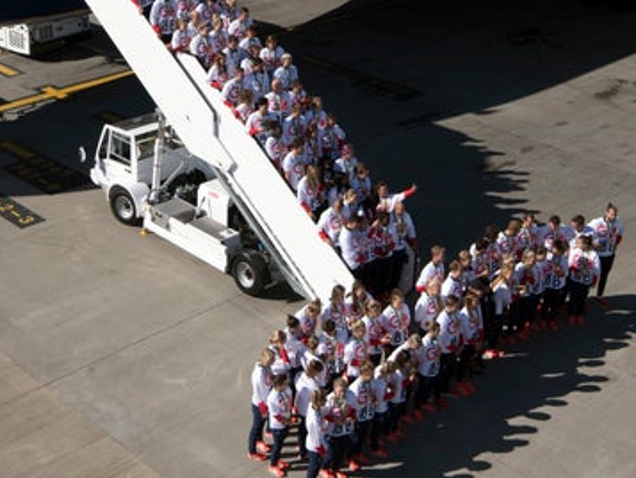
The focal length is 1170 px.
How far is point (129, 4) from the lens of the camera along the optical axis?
17.2m

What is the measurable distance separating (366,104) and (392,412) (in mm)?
9957

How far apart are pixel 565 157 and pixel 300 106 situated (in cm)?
583

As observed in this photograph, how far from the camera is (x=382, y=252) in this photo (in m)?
14.5

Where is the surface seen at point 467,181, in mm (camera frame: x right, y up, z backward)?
(2402, 936, -18854)

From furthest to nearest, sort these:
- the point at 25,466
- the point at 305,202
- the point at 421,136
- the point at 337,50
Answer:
1. the point at 337,50
2. the point at 421,136
3. the point at 305,202
4. the point at 25,466

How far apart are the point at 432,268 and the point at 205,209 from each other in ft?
12.9

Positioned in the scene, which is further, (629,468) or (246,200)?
(246,200)

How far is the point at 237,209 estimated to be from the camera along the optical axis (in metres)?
16.0

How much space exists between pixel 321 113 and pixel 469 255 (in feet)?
10.8

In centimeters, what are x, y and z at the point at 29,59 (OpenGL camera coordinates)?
(-590, 366, -2355)

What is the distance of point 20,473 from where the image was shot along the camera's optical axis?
1232 cm

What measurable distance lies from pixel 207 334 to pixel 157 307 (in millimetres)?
938

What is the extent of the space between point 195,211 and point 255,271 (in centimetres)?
183

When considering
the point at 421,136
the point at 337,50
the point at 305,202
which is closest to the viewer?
the point at 305,202

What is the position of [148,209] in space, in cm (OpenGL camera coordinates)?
(-244, 42, -1679)

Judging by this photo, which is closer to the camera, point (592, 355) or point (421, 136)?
point (592, 355)

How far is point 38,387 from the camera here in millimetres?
13707

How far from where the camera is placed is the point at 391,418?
12.8m

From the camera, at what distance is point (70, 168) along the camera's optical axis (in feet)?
62.6

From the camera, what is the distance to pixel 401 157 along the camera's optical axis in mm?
19575

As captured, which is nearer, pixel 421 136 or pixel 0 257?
pixel 0 257

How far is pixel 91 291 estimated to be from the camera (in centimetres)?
1566
